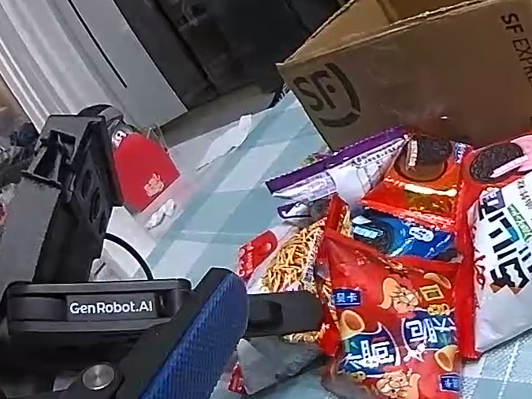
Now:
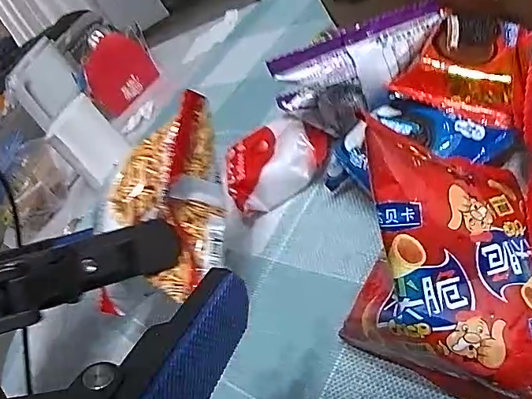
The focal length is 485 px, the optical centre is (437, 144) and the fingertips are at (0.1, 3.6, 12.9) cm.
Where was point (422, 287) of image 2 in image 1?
[360, 347]
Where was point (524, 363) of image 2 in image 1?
out of view
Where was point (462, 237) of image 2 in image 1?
[391, 314]
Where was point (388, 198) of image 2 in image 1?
[339, 285]
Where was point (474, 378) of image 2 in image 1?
out of view
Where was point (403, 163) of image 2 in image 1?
[350, 261]
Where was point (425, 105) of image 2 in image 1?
[388, 215]
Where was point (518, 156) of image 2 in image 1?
[461, 253]
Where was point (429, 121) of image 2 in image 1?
[389, 228]
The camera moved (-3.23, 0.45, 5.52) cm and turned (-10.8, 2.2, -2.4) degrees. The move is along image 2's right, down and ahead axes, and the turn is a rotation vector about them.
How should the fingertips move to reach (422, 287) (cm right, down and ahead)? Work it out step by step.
In image 1: (360, 347)
Lens distortion: too large to triangulate
Depth ≈ 11.9 cm
Right of the camera = (x - centre x) × depth / focal length = (422 - 437) × 11.9 / 485 = -0.4 cm
Down from the camera = (y - centre y) × depth / focal length = (287 - 144) × 11.9 / 485 = 3.5 cm
From the fingertips = (right, down, depth) - fingertips = (-0.4, 3.5, 11.9) - (0.1, 3.6, 12.9) = (-0.5, -0.1, -1.0) cm
Between the fingers? yes
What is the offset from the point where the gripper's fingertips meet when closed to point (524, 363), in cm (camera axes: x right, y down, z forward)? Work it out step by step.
In image 1: out of view, so can't triangulate
Depth ≈ 11.6 cm
Right of the camera ≈ 2.3 cm
Down from the camera ≈ 5.7 cm
From the fingertips = (right, down, depth) - fingertips = (2.3, 5.7, 11.6) - (0.1, 3.6, 12.9) = (2.2, 2.1, -1.3) cm
Between the fingers? maybe
